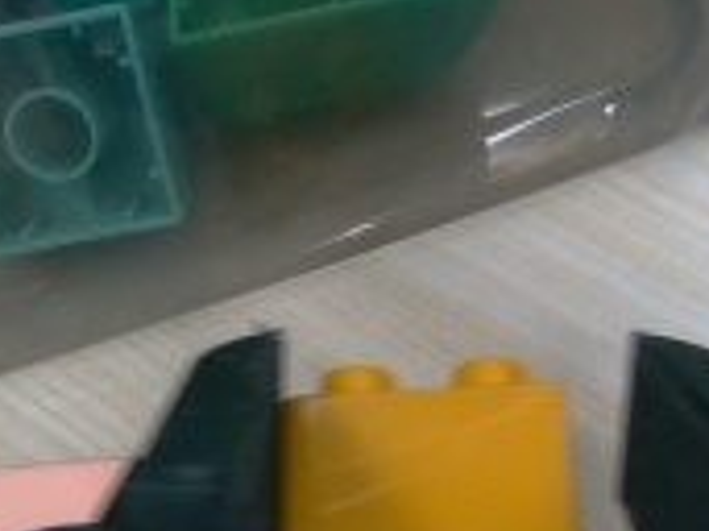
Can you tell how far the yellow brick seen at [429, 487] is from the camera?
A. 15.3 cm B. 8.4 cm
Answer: B. 8.4 cm
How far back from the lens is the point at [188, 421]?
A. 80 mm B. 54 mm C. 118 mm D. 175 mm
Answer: A. 80 mm
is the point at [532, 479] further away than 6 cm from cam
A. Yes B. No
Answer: A. Yes
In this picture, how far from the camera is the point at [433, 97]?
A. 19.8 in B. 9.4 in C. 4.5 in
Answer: C. 4.5 in
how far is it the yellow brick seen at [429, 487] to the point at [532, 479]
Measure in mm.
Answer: 10 mm
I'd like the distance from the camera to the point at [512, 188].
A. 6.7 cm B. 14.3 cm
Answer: B. 14.3 cm
